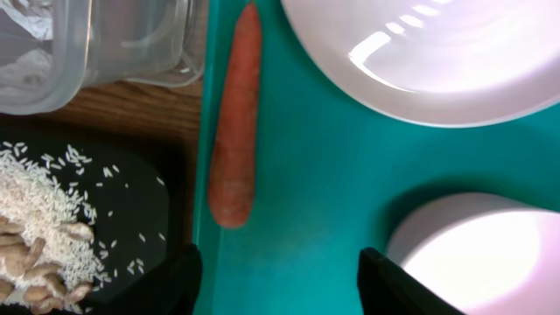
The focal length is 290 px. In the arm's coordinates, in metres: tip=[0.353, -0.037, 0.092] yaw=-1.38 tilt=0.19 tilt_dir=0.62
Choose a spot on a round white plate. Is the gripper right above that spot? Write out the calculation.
Round white plate: pixel (446, 62)
Spot straight below the gripper: (291, 169)
Gap right in the picture ≈ 0.085 m
Gap up in the picture ≈ 0.068 m
Picture right, in the arm's axes = (cos(yaw), sin(yaw)) = (cos(-1.38), sin(-1.38)) = (0.190, -0.982)
Picture up, in the arm's axes = (-sin(yaw), cos(yaw)) = (0.982, 0.190)
Move = gap right × picture right + gap up × picture up = 0.085 × (0.190, -0.982) + 0.068 × (0.982, 0.190) = (0.083, -0.071) m
Target = tip + move = (0.353, -0.037) + (0.083, -0.071) = (0.436, -0.108) m
Length of the move = √(0.083² + (-0.071)²) = 0.109 m
Lined up (within 0.02 m)? 0.109 ≥ 0.02, so no
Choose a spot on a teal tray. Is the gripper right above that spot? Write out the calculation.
Teal tray: pixel (353, 165)
Spot straight below the gripper: (291, 169)
Gap right in the picture ≈ 0.040 m
Gap up in the picture ≈ 0.005 m
Picture right, in the arm's axes = (cos(yaw), sin(yaw)) = (cos(-1.38), sin(-1.38)) = (0.190, -0.982)
Picture up, in the arm's axes = (-sin(yaw), cos(yaw)) = (0.982, 0.190)
Move = gap right × picture right + gap up × picture up = 0.040 × (0.190, -0.982) + 0.005 × (0.982, 0.190) = (0.013, -0.038) m
Target = tip + move = (0.353, -0.037) + (0.013, -0.038) = (0.366, -0.075) m
Length of the move = √(0.013² + (-0.038)²) = 0.040 m
Lined up (within 0.02 m)? 0.040 ≥ 0.02, so no
